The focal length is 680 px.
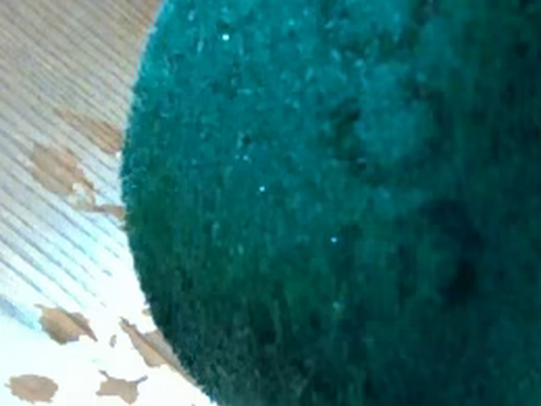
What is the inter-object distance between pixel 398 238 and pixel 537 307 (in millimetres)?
15

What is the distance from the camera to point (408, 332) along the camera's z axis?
6.3 cm

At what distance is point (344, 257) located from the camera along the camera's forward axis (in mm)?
65

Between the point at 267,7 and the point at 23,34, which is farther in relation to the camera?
the point at 23,34

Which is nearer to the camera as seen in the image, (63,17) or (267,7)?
(267,7)

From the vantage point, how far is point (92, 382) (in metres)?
0.306

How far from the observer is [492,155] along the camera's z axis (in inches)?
2.45

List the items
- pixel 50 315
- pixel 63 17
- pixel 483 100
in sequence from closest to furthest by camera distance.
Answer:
pixel 483 100 < pixel 63 17 < pixel 50 315

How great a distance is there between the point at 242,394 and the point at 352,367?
0.044ft

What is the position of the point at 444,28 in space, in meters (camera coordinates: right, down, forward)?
(0.017, -0.017, 0.063)

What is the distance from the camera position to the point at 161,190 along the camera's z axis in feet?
0.246

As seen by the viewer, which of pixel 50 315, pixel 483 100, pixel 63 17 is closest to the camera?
pixel 483 100

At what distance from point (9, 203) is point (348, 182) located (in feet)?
0.848

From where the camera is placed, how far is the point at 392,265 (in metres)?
0.064

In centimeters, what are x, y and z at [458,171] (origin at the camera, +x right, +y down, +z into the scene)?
(1.8, -0.3, 6.2)

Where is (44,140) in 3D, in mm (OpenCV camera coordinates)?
(-89, -25, 289)

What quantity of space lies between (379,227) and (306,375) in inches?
0.64

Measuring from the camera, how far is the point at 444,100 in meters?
0.063

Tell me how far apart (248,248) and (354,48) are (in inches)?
0.89

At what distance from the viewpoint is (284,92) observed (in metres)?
0.068

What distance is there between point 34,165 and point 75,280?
50 millimetres

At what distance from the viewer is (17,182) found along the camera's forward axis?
0.968 feet

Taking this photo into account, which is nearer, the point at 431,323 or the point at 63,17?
the point at 431,323
